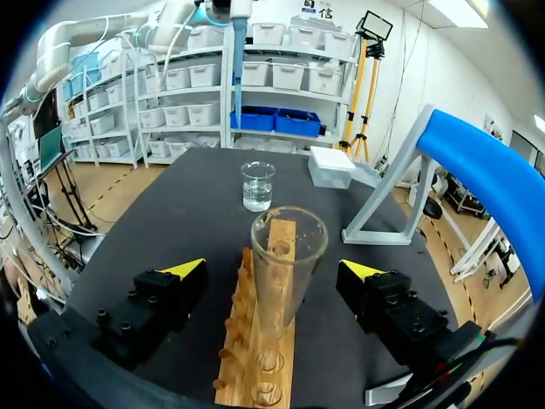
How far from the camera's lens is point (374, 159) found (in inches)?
87.98

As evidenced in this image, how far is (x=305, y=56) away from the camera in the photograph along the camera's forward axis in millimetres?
1413

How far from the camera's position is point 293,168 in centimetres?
54.2

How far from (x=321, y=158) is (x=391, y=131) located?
224.6 cm

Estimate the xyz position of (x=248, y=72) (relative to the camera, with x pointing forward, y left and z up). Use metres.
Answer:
(1.290, 0.208, 1.137)

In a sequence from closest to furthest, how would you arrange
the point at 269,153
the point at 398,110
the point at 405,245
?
the point at 405,245 < the point at 269,153 < the point at 398,110

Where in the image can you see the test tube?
(289, 263)

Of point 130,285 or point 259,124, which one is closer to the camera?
point 130,285

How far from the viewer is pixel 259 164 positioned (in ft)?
1.187

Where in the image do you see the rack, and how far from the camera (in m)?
(239, 339), 0.167 m

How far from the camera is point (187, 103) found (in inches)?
76.22

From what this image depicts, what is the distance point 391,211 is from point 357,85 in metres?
1.365

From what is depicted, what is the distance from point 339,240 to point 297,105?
207.7cm

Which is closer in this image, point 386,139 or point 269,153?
point 269,153

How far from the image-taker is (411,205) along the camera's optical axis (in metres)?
1.788

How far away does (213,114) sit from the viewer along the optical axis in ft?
5.496

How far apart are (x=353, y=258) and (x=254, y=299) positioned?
0.592 ft

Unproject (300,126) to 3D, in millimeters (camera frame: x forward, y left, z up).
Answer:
(1535, -250, 694)

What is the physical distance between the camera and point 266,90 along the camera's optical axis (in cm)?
139.4
